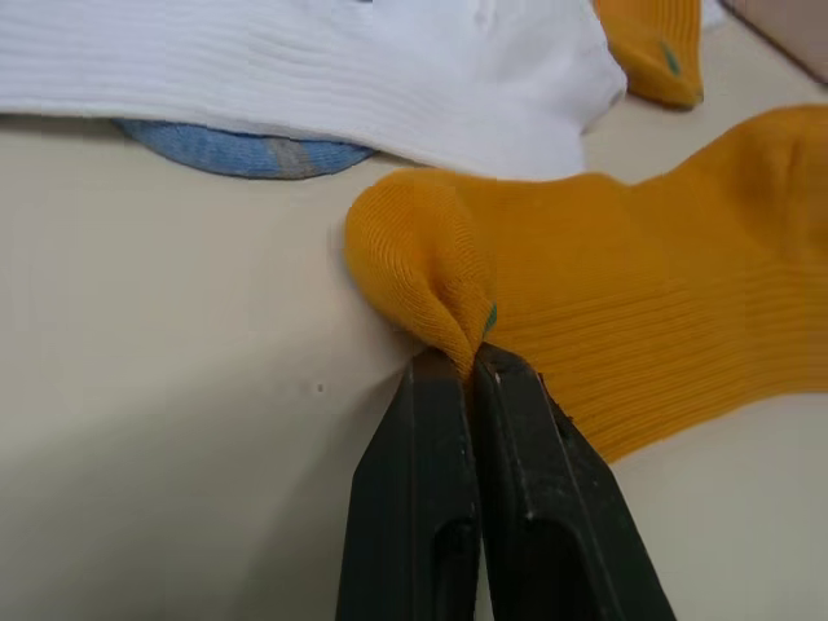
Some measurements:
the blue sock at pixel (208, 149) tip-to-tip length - 4.7cm
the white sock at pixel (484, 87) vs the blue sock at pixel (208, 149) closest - the blue sock
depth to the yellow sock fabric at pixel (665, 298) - 12.7cm
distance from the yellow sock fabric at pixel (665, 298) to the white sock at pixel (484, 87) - 8.9cm
